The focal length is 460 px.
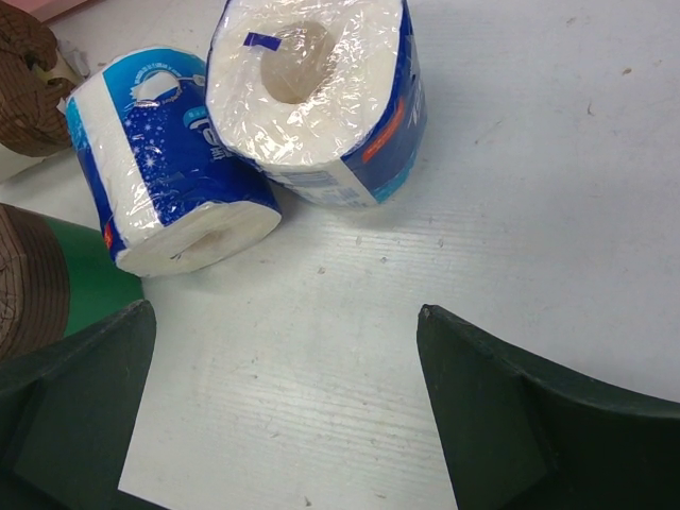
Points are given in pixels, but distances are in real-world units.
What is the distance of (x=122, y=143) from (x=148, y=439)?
227 mm

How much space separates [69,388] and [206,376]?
0.26 meters

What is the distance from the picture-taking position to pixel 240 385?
32.8 cm

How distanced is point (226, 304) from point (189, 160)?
12.7cm

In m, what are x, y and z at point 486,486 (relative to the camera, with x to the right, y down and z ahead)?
(0.030, 0.048, 0.100)

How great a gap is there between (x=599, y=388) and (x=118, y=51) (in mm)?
431

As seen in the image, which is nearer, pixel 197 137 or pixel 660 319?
pixel 197 137

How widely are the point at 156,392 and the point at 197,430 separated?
0.146 feet

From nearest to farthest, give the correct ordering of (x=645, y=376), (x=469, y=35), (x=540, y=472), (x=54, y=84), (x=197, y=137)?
(x=540, y=472) → (x=197, y=137) → (x=645, y=376) → (x=469, y=35) → (x=54, y=84)

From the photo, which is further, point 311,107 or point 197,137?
point 197,137

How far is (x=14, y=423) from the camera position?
0.226 ft

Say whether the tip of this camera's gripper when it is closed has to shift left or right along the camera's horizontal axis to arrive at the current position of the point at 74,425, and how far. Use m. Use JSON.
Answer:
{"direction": "left", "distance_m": 0.036}

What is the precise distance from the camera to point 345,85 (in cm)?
21.1

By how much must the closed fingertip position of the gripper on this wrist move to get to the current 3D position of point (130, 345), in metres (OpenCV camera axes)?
(-0.039, 0.007, -0.028)

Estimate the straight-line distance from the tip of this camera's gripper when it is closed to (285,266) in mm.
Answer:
181

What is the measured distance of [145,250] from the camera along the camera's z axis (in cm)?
25.6

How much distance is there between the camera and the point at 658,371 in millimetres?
270

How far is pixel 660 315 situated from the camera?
272mm

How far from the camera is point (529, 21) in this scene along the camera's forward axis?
303 millimetres

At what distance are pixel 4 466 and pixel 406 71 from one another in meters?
0.20

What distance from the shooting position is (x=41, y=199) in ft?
1.27

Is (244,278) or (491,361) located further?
(244,278)

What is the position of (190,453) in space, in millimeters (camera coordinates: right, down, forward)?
(-111, 147, 332)

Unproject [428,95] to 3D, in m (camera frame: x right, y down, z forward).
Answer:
(0.058, -0.107, 0.315)

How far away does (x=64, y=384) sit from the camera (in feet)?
0.28

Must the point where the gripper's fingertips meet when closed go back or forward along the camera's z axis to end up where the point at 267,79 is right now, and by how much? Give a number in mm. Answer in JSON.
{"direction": "forward", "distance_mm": 71}

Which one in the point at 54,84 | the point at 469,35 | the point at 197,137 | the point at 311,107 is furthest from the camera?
the point at 54,84
